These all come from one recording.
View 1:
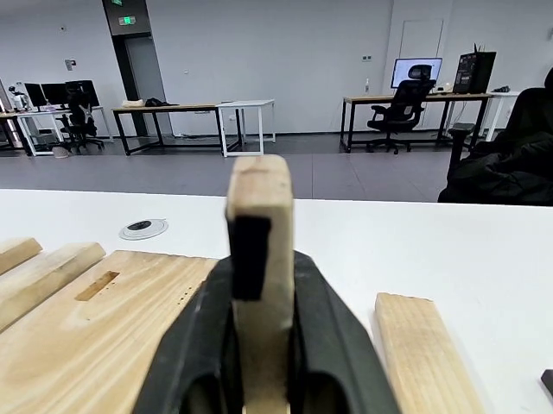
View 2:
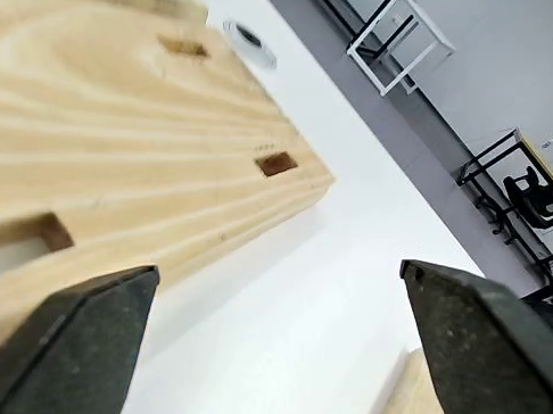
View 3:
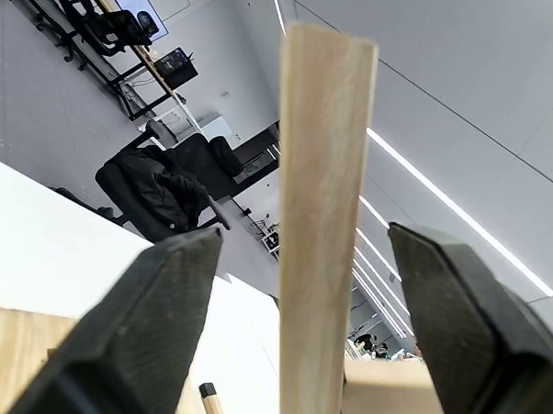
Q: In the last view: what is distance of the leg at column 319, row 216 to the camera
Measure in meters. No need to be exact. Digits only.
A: 0.08
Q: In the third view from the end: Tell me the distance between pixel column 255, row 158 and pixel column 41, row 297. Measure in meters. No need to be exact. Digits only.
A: 0.18
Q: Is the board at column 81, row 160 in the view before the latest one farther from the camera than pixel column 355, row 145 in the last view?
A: Yep
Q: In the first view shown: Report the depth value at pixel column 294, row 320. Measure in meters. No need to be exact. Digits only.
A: 0.06
